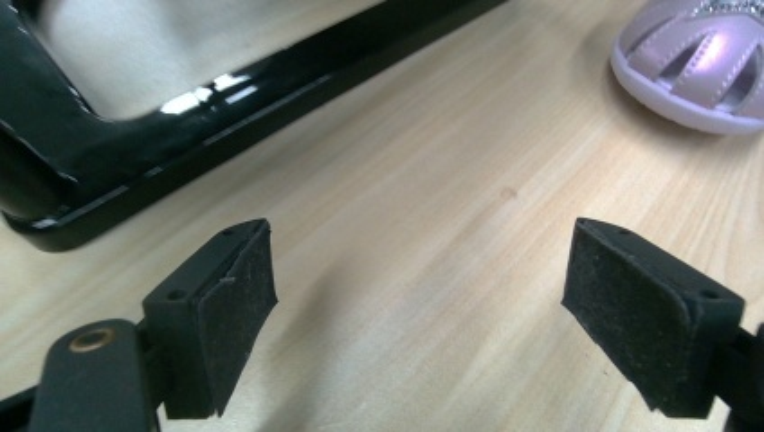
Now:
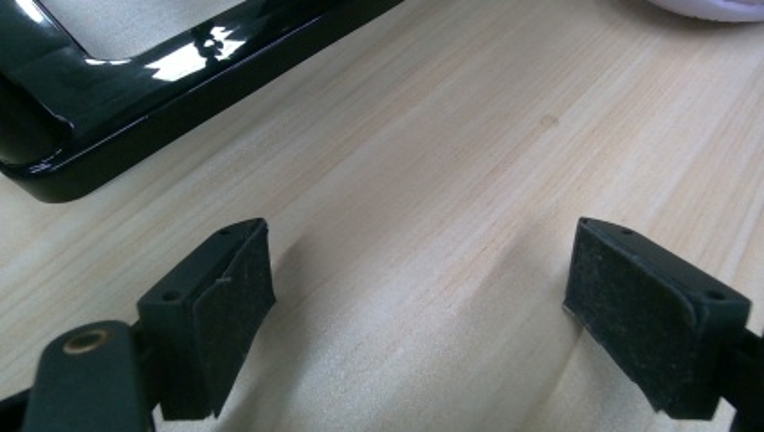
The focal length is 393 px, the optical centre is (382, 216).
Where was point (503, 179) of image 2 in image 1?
[465, 246]
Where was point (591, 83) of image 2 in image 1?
[548, 159]
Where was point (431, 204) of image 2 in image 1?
[399, 268]
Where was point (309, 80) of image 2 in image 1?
[296, 142]
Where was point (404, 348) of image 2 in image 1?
[367, 402]
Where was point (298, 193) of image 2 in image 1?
[280, 252]
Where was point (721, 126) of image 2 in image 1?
[655, 206]
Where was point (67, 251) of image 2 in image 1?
[64, 299]
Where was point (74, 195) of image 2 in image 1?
[73, 245]
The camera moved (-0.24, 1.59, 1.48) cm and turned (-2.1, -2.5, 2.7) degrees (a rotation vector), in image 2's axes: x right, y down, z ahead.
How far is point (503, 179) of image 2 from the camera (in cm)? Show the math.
In image 1: (465, 246)
Lens distortion: small
With the camera's turn undone = (465, 246) rotated by (2.1, 2.5, -2.7) degrees = (484, 227)
Disparity in y = 227 - 179 = 48 px
Pixels from centre = 227 - 216 = 11 px
Depth = (focal length * move down - pixels from centre * move ahead) / disparity = (393 * 1.59 - 11 * 1.48) / 48 = (624.87 - 16.28) / 48 = 608.59 / 48 = 12.7 cm
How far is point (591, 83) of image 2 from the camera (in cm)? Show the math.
In image 1: (548, 159)
Lens distortion: small
With the camera's turn undone = (548, 159) rotated by (2.1, 2.5, -2.7) degrees = (566, 135)
Disparity in y = 135 - 83 = 52 px
Pixels from centre = 135 - 216 = -81 px
Depth = (focal length * move down - pixels from centre * move ahead) / disparity = (393 * 1.59 - (-81) * 1.48) / 52 = (624.87 - (-119.88)) / 52 = 744.75 / 52 = 14.3 cm
